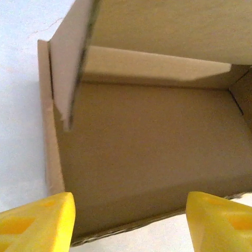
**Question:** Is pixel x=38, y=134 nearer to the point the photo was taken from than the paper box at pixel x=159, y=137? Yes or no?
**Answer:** Yes.

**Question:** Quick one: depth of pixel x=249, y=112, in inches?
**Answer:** 11.4 in or so.

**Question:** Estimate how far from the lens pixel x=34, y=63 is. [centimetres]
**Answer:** Pixel x=34, y=63 sits about 22.8 cm away.

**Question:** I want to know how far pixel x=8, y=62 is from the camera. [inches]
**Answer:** It's about 8.5 in away.

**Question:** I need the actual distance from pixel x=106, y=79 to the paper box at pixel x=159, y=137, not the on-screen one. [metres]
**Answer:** That's roughly 0.086 m.

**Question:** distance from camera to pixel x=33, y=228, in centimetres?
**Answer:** 6.3 cm from the camera.

